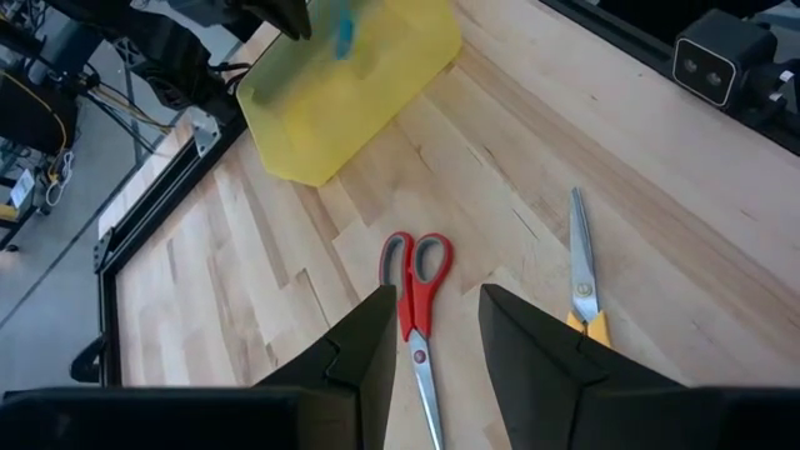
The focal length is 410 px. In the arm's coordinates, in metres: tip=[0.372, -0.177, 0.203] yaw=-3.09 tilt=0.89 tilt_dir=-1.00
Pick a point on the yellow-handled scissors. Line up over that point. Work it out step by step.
Yellow-handled scissors: pixel (588, 320)
Spot straight below the gripper: (580, 358)
Gap right in the image ≈ 0.009 m
Gap up in the image ≈ 0.024 m
Image right, in the arm's axes = (cos(yaw), sin(yaw)) = (cos(-3.09), sin(-3.09)) = (-0.999, -0.052)
Image up, in the arm's axes = (-sin(yaw), cos(yaw)) = (0.052, -0.999)
Move = gap right * image right + gap up * image up = 0.009 * (-0.999, -0.052) + 0.024 * (0.052, -0.999) = (-0.008, -0.024) m
Goal = tip + move = (0.372, -0.177) + (-0.008, -0.024) = (0.364, -0.201) m
Length of the move = sqrt((-0.008)^2 + (-0.024)^2) = 0.025 m
Lined up before the move (within 0.02 m)? 0.025 >= 0.02, so no
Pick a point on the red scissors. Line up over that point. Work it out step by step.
Red scissors: pixel (418, 288)
Spot straight below the gripper: (580, 358)
Gap right in the image ≈ -0.124 m
Gap up in the image ≈ 0.064 m
Image right, in the arm's axes = (cos(yaw), sin(yaw)) = (cos(-3.09), sin(-3.09)) = (-0.999, -0.052)
Image up, in the arm's axes = (-sin(yaw), cos(yaw)) = (0.052, -0.999)
Move = gap right * image right + gap up * image up = -0.124 * (-0.999, -0.052) + 0.064 * (0.052, -0.999) = (0.127, -0.057) m
Goal = tip + move = (0.372, -0.177) + (0.127, -0.057) = (0.499, -0.234) m
Length of the move = sqrt(0.127^2 + (-0.057)^2) = 0.139 m
Lined up before the move (within 0.02 m)? 0.139 >= 0.02, so no
